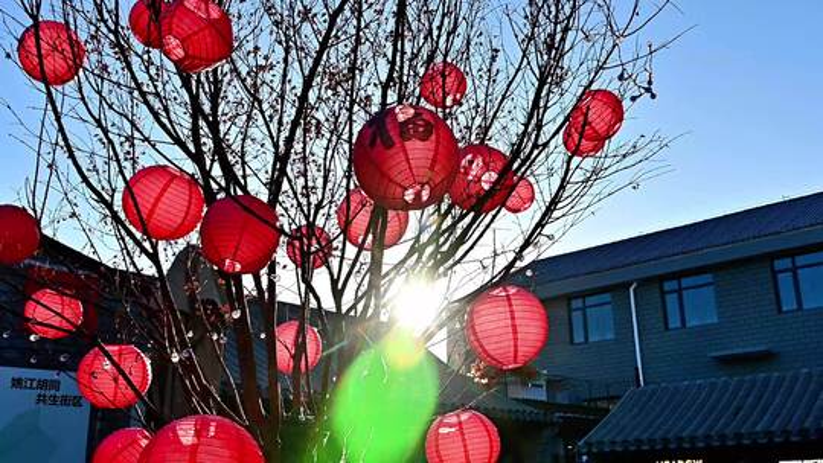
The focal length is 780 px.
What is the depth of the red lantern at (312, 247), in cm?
462.5
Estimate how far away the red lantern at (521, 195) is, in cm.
498.0
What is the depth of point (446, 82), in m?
4.711
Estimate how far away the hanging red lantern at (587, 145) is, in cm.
471.5
